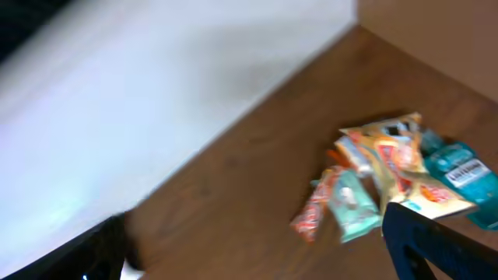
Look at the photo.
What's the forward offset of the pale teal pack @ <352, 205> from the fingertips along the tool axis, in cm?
Estimated 29.7 cm.
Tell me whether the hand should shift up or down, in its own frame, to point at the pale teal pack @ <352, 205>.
Move the gripper down.
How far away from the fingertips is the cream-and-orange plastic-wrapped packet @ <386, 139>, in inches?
Around 17.5 in, I'd say.
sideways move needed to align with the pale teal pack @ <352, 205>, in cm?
19.0 cm right, more or less.
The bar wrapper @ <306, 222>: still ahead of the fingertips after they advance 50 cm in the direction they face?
Nope
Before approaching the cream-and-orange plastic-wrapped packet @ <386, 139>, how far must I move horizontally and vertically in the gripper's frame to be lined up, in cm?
You'd move 25.1 cm right and 11.9 cm down.
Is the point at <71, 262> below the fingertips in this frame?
Yep.
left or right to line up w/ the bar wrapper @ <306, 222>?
Confirmed: right.
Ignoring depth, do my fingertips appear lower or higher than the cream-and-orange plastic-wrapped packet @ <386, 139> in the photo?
The fingertips are lower in the photo.
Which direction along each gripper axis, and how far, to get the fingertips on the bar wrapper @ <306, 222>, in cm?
It's 11.7 cm right, 28.6 cm down and 31.6 cm forward in the gripper's frame.
